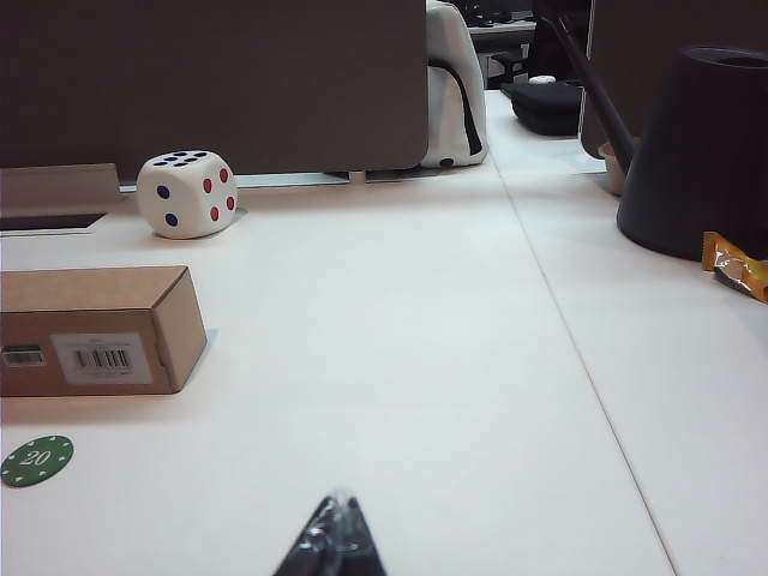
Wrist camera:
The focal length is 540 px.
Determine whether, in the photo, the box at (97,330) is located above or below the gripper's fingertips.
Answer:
Above
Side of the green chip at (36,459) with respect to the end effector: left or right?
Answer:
Left
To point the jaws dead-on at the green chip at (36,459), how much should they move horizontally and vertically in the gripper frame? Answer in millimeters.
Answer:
Left: 204 mm and down: 174 mm
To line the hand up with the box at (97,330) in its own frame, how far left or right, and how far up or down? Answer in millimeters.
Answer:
Left: 184 mm and down: 127 mm
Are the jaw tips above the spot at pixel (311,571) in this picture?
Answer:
Yes
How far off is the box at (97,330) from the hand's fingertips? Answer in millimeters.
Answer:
Approx. 313 mm
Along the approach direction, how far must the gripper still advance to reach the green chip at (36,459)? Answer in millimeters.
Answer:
Approx. 156 mm
